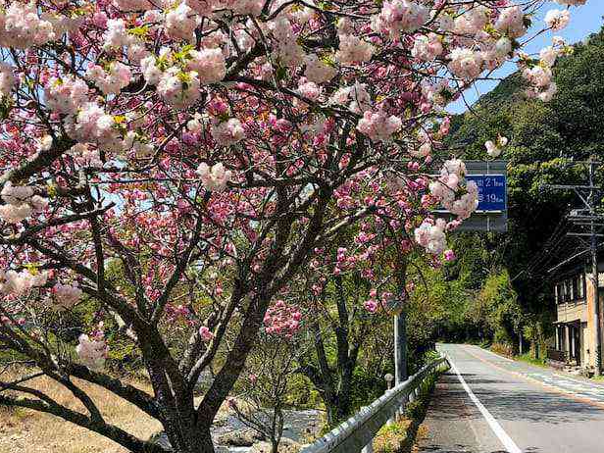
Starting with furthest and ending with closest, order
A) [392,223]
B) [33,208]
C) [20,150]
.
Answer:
1. [392,223]
2. [20,150]
3. [33,208]

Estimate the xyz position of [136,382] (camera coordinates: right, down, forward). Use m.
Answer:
(-6.76, 6.41, 29.17)

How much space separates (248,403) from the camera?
50.6ft

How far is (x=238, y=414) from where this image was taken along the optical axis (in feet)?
48.1

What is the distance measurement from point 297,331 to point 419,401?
19.4ft

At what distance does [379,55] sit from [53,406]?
13.4 feet

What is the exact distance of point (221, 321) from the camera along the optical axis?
711cm

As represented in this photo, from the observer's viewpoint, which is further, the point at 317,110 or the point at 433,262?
the point at 433,262

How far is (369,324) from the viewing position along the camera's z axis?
17.9 metres

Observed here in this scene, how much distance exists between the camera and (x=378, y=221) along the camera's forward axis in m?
9.33

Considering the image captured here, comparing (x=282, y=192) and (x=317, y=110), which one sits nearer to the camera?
(x=317, y=110)

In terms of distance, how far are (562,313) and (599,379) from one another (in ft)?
67.9

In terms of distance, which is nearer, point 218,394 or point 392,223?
point 218,394

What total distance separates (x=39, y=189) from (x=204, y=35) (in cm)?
141

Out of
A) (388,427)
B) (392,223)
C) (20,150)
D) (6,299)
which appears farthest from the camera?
(388,427)

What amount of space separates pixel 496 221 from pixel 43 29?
15092 mm

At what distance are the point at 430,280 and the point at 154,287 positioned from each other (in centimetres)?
1406

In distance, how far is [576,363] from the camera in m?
46.5

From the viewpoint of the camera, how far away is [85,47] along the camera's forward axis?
5.24 metres

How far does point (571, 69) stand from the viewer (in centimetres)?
5758

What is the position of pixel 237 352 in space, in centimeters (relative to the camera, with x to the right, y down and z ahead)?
(-61, 120, 679)

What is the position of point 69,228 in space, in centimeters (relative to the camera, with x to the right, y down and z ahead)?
(-256, 3, 785)

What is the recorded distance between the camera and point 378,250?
1308 centimetres
